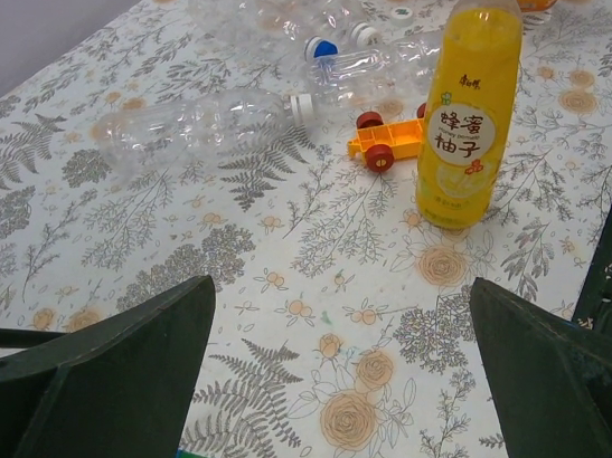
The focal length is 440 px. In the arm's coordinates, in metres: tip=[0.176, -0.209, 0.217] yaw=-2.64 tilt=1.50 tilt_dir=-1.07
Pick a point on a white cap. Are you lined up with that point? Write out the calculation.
White cap: pixel (302, 105)
Spot straight below the gripper: (364, 422)
Gap right in the image ≈ -0.054 m
Gap up in the image ≈ 0.287 m
Image right, in the arm's axes = (cos(yaw), sin(yaw)) = (cos(-2.64), sin(-2.64)) = (-0.877, -0.481)
Image up, in the arm's axes = (-sin(yaw), cos(yaw)) = (0.481, -0.877)
Move = gap right * image right + gap up * image up = -0.054 * (-0.877, -0.481) + 0.287 * (0.481, -0.877) = (0.185, -0.226) m
Goal = tip + move = (0.176, -0.209) + (0.185, -0.226) = (0.361, -0.435) m
Distance to move = sqrt(0.185^2 + (-0.226)^2) = 0.292 m
Lined up (within 0.02 m)? 0.292 >= 0.02, so no
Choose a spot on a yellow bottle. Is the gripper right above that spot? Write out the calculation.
Yellow bottle: pixel (473, 88)
Spot straight below the gripper: (364, 422)
Gap right in the image ≈ 0.078 m
Gap up in the image ≈ 0.163 m
Image right, in the arm's axes = (cos(yaw), sin(yaw)) = (cos(-2.64), sin(-2.64)) = (-0.877, -0.481)
Image up, in the arm's axes = (-sin(yaw), cos(yaw)) = (0.481, -0.877)
Move = gap right * image right + gap up * image up = 0.078 * (-0.877, -0.481) + 0.163 * (0.481, -0.877) = (0.010, -0.180) m
Goal = tip + move = (0.176, -0.209) + (0.010, -0.180) = (0.186, -0.389) m
Distance to move = sqrt(0.010^2 + (-0.180)^2) = 0.180 m
Lined up (within 0.02 m)? 0.180 >= 0.02, so no
